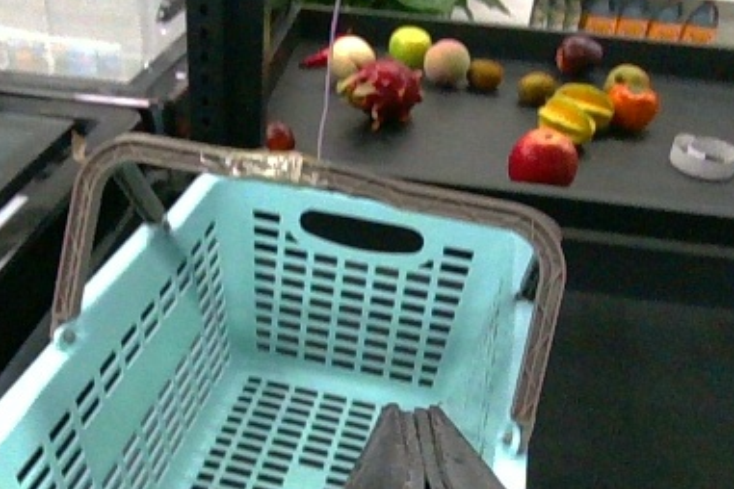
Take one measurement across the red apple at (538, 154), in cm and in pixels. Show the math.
True size ~ 9.0 cm
Edges: (511, 152), (577, 159)
Size in the image = sqrt((577 - 511)**2 + (159 - 152)**2) = 66 px
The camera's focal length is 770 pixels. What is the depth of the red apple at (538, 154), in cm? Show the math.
Distance = focal length * true size / size in the image = 770 * 9.0 / 66 = 105.0 cm
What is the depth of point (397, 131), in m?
1.251
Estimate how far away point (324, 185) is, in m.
0.420
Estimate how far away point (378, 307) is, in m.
0.684
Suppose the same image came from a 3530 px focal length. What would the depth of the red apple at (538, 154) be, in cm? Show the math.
Distance = focal length * true size / size in the image = 3530 * 9.0 / 66 = 481.4 cm
